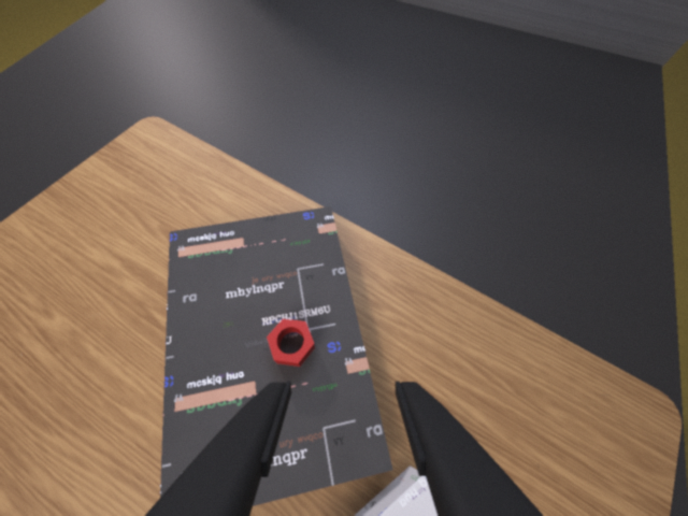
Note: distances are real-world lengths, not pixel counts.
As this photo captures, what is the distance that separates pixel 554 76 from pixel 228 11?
422 millimetres

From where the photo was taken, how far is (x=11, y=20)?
5.933 feet

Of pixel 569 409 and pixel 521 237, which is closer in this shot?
pixel 569 409

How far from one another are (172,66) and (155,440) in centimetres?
38.7

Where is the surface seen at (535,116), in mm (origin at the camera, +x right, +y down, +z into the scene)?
(209, -154, 352)

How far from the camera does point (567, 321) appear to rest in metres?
0.248

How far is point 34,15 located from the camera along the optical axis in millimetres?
1838

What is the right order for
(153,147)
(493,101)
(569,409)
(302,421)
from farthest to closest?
1. (493,101)
2. (153,147)
3. (569,409)
4. (302,421)

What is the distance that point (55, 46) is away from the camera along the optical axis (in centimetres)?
38.8

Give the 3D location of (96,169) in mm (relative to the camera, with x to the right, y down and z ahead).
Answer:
(-232, -83, 303)

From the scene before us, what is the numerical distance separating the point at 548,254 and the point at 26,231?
439mm

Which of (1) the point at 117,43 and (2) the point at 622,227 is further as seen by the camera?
(1) the point at 117,43

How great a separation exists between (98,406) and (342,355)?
164 millimetres

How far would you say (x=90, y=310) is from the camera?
24.2 cm

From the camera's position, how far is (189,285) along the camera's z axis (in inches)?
9.04

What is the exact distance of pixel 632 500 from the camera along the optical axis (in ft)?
0.646

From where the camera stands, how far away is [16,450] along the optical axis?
20.1cm
